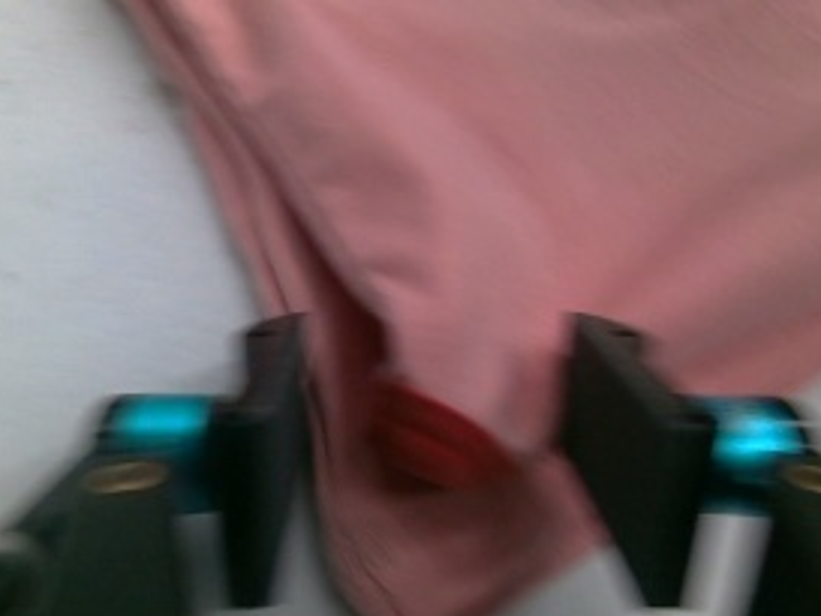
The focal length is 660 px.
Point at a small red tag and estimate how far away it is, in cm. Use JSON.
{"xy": [425, 437], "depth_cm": 9.3}
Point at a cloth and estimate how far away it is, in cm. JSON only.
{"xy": [645, 148], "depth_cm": 16.5}
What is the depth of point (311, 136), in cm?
12.1
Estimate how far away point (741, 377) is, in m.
0.135
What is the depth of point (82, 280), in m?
0.116
